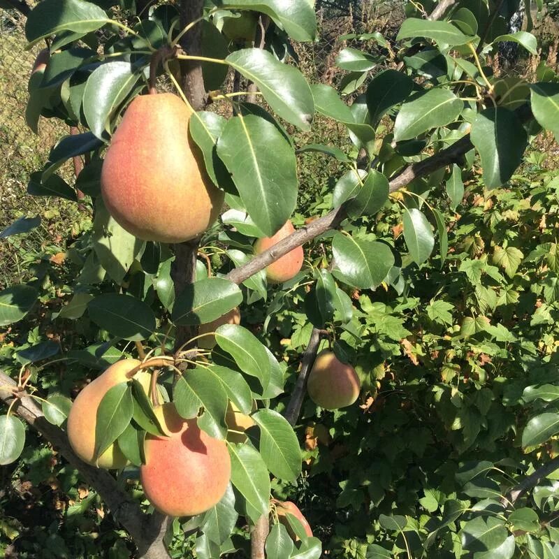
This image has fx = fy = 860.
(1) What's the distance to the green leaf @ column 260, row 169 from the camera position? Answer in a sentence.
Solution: It's about 59.1 centimetres away.
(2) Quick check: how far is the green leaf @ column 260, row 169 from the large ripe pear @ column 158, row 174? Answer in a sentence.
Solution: It comes to 7.0 centimetres.
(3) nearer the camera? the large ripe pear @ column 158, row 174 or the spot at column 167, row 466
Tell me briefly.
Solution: Looks like the large ripe pear @ column 158, row 174.
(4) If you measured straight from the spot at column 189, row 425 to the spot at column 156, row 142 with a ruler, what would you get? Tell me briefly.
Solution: About 24.8 centimetres apart.
